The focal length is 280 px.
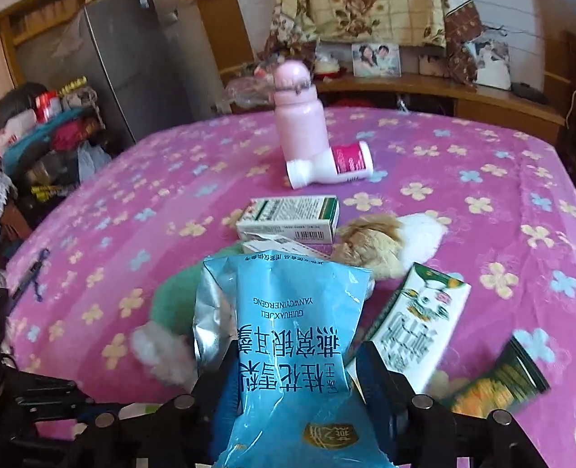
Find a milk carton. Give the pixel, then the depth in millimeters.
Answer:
[417,323], 150 millimeters

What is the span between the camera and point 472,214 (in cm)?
27.0

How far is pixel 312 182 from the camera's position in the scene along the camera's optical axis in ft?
1.209

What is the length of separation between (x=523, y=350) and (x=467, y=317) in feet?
0.188

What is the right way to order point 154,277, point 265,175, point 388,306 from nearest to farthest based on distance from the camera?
point 388,306
point 154,277
point 265,175

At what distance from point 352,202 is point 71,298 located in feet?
1.416

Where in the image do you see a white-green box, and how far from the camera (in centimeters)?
(288,217), 28.4 centimeters

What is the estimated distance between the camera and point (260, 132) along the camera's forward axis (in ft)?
2.103

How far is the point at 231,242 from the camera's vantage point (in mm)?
320

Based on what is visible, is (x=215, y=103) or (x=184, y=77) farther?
(x=215, y=103)

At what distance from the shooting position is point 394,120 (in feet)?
1.796

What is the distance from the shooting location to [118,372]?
21.1cm

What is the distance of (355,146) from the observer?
1.109 ft

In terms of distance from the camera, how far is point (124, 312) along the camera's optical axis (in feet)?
0.899

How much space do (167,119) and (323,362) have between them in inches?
80.64

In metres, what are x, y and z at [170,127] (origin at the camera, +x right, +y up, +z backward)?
(-0.830, 0.783, -1.770)

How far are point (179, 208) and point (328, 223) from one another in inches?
10.68

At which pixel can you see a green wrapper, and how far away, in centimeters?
[498,382], 11.3 centimeters

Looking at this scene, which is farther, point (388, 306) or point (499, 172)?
point (499, 172)

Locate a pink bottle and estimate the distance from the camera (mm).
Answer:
[297,115], 342 mm

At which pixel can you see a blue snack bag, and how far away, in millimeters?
(295,346), 105 millimeters

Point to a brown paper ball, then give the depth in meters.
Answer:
(371, 242), 0.181 meters

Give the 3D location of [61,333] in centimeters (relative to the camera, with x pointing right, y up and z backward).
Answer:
(-31.8, -12.1, -27.4)
